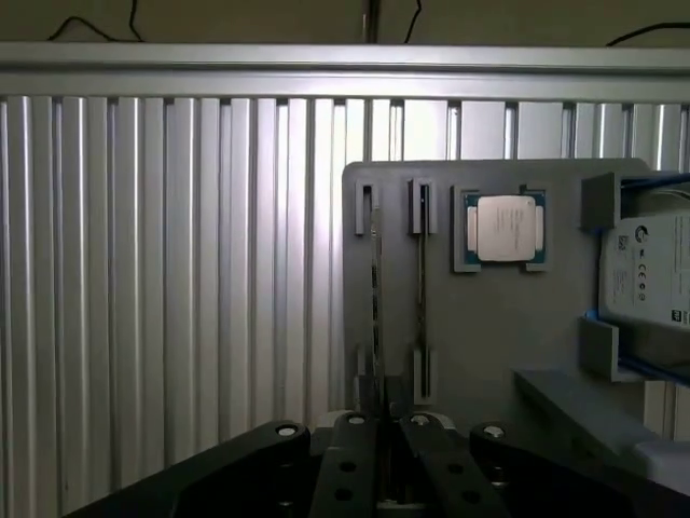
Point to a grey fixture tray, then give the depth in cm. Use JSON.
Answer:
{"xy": [485, 324], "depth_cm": 28.9}

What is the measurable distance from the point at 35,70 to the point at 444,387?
365mm

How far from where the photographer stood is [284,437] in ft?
0.323

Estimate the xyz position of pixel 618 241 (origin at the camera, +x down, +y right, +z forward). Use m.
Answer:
(-0.014, 0.170, 0.261)

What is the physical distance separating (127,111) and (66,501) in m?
0.286

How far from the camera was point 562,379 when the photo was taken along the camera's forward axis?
26.7 centimetres

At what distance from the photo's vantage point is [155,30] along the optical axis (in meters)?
1.128

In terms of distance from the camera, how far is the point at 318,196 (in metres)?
0.298

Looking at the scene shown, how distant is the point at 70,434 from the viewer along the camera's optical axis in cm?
30.6

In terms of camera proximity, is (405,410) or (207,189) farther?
(207,189)

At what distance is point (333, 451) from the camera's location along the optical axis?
0.092m

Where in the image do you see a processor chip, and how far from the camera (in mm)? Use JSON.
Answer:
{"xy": [504, 229], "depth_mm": 273}

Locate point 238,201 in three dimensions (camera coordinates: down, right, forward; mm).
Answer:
(-44, -74, 299)

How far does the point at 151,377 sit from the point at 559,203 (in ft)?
1.014

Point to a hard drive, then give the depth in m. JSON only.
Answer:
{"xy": [647, 270], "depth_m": 0.236}

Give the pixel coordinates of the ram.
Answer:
[374,291]

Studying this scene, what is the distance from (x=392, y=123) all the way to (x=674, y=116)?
19.5 centimetres

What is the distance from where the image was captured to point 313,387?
0.992 ft

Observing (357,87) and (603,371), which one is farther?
(357,87)

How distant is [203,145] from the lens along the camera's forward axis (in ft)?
0.976
